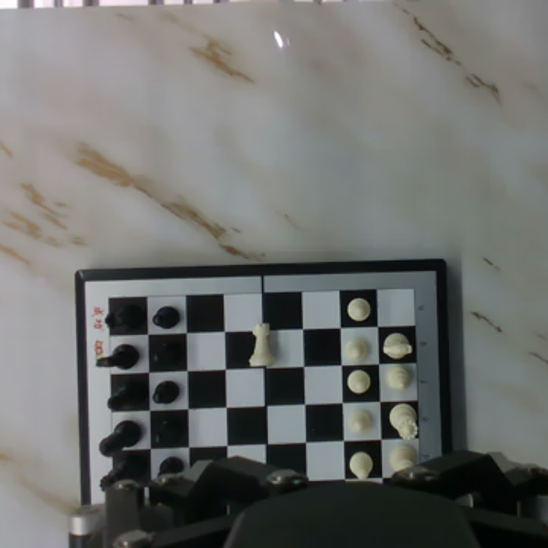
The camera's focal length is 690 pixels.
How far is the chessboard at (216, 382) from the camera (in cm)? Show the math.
True span ≈ 21.2 cm
Edge pixels: (80, 386), (448, 376)
Apparent span = √((448 - 80)² + (386 - 376)²) = 368 px
Distance = focal length · true span / apparent span = 690 · 21.2 / 368 = 39.8 cm
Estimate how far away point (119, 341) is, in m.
0.395
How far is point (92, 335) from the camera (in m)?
0.395
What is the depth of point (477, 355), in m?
0.414
